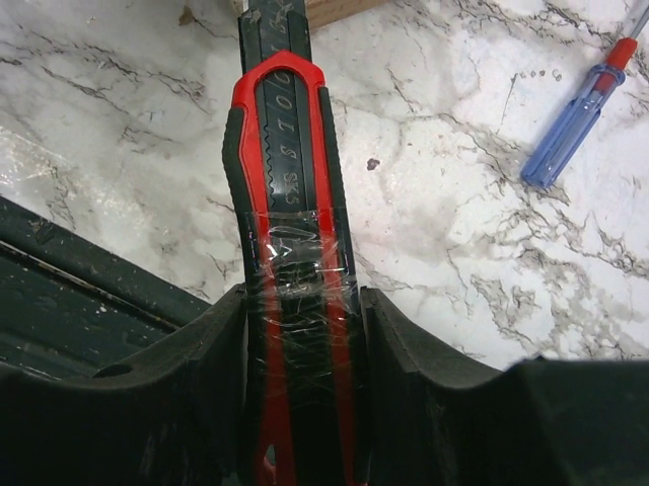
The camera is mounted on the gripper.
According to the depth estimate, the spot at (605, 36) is 293 millimeters from the camera.
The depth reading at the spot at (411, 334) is 96 millimeters.
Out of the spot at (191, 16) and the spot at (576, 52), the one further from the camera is the spot at (576, 52).
